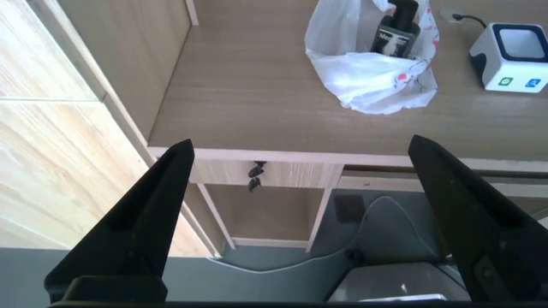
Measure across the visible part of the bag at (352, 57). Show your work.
True span ≈ 20.9 cm
Opposite edges: (308, 57), (433, 57)
Span in the image = 433 − 308 = 125 px
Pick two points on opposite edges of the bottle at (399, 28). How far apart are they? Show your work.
True span ≈ 6.1 cm
Opposite edges: (381, 21), (417, 35)
Span in the image = √((417 − 381)² + (35 − 21)²) = 39 px
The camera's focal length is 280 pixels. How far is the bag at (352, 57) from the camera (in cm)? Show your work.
Distance = focal length × true span / span in the image = 280 × 20.9 / 125 = 46.8 cm
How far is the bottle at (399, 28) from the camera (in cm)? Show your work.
Distance = focal length × true span / span in the image = 280 × 6.1 / 39 = 43.8 cm
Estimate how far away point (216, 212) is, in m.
0.75
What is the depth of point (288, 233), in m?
1.00
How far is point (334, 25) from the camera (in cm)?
57.9
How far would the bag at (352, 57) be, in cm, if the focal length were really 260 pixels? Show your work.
Distance = focal length × true span / span in the image = 260 × 20.9 / 125 = 43.5 cm
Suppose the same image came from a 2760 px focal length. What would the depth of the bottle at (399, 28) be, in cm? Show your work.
Distance = focal length × true span / span in the image = 2760 × 6.1 / 39 = 431.7 cm
